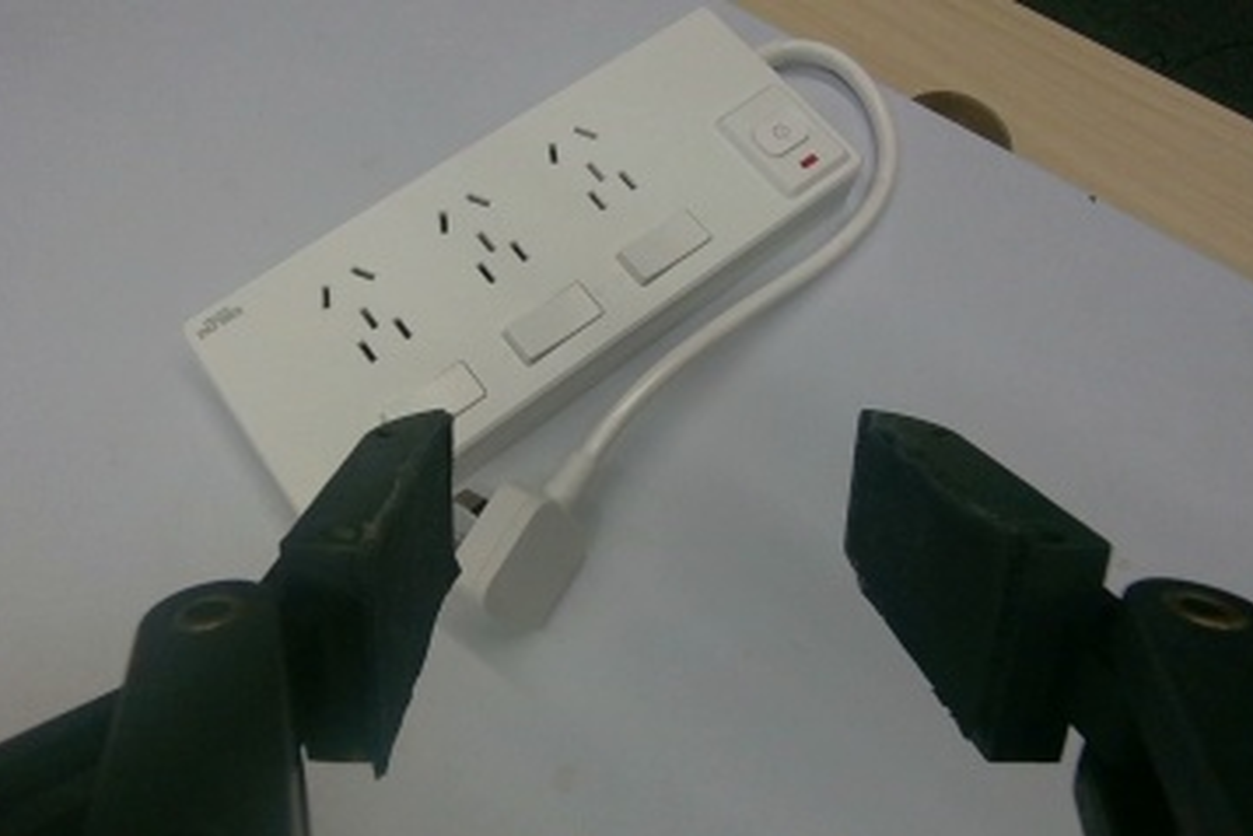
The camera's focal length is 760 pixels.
Compared to 5 centimetres, is the power strip wider? Write 1 for yes and 0 for no.
1
What's the camera's distance to the plug near (519,550)? In cm, please. Reply in plain English.
20.2 centimetres.
Determine the length of the power strip. In cm, please. Reply in plain English.
Around 20.7 centimetres, longest side.
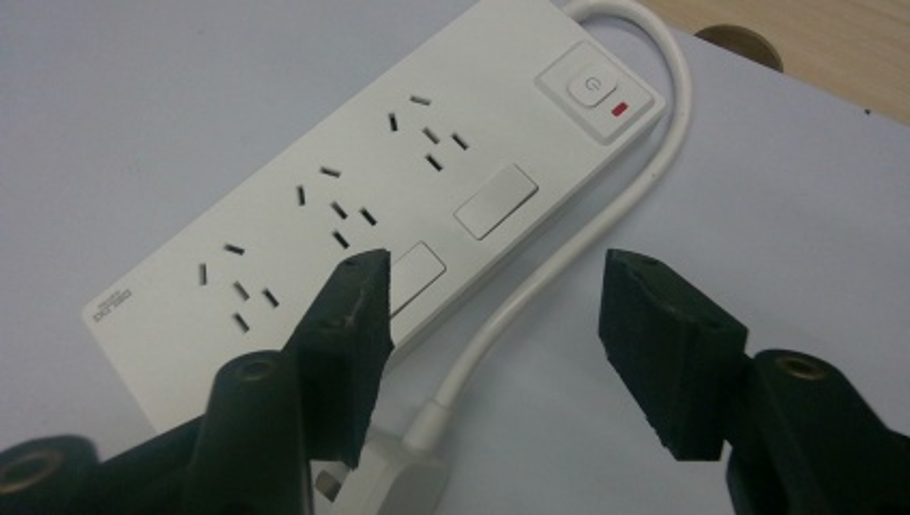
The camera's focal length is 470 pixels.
What's the camera's distance to the plug near (395,483)? In cm, please. Reply in plain English.
13.4 centimetres.
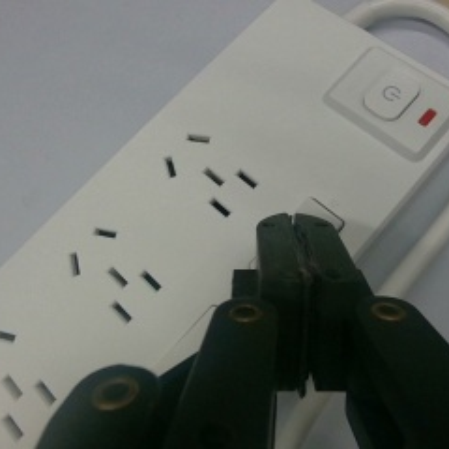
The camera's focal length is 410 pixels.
What's the camera's distance to the power strip? In cm, please. Reply in plain English.
13.4 centimetres.
